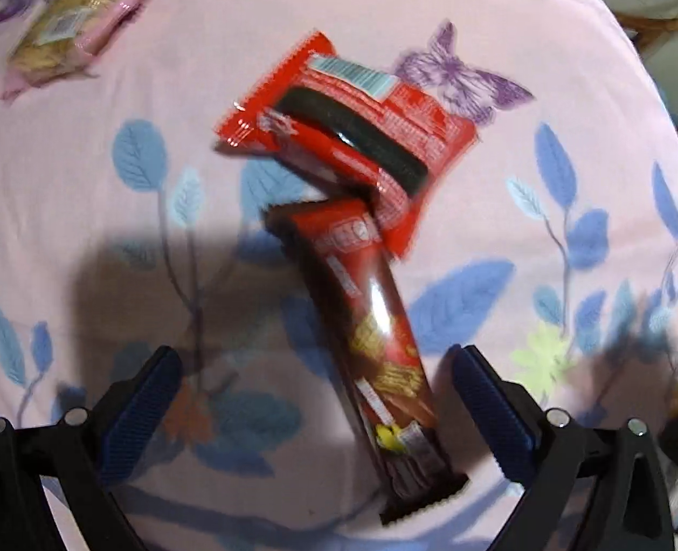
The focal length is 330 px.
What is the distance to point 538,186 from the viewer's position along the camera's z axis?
0.134 meters

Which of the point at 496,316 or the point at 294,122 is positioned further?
the point at 496,316

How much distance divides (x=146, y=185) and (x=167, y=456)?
120 millimetres

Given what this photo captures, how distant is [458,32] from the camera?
5.47 inches

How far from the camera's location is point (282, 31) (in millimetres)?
133

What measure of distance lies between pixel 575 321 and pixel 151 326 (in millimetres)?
191

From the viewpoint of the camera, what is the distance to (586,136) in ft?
0.456

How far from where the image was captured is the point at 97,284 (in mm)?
119

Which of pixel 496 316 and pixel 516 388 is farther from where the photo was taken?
pixel 496 316

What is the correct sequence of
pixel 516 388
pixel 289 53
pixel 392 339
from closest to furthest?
pixel 516 388 → pixel 392 339 → pixel 289 53

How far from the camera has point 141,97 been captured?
0.126m

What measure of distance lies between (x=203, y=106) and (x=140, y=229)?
63mm

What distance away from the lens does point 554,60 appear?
0.468 ft

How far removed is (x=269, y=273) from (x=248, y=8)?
14.6 centimetres

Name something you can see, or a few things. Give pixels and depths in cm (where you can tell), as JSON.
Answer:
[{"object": "long brown chocolate bar", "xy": [371, 347], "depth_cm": 10.9}, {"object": "red snack pack", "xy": [344, 137], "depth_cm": 10.3}, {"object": "pink-wrapped biscuit pack", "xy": [69, 29]}]

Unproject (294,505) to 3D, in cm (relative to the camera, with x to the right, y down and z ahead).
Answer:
(-1.7, 10.0, 11.7)

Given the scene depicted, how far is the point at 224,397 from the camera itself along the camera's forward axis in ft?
0.392

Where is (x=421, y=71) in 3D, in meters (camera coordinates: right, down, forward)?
(0.042, -0.097, 0.135)
